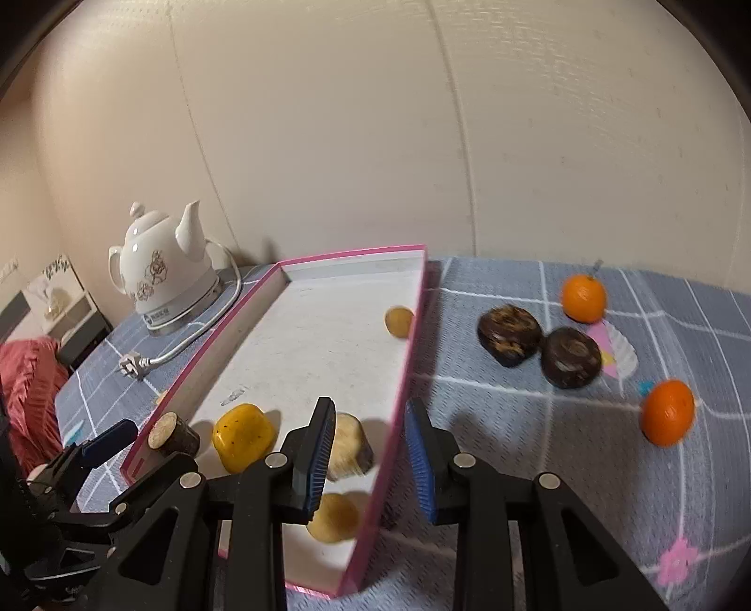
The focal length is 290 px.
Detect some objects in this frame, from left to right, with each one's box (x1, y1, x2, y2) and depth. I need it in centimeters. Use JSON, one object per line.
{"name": "white electric kettle", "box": [108, 201, 242, 378], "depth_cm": 30.7}
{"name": "white box with pink edge", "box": [122, 245, 427, 597], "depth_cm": 25.5}
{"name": "yellow bell pepper", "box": [212, 403, 276, 473], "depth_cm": 15.7}
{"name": "cut root vegetable piece", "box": [327, 413, 374, 481], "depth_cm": 13.0}
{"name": "brown potato", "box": [384, 306, 414, 339], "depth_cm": 21.8}
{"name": "dark brown mushroom", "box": [477, 305, 543, 368], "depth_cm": 17.2}
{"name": "dark brown mushroom", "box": [541, 327, 602, 389], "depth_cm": 14.4}
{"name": "orange fruit", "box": [561, 274, 607, 324], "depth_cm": 17.6}

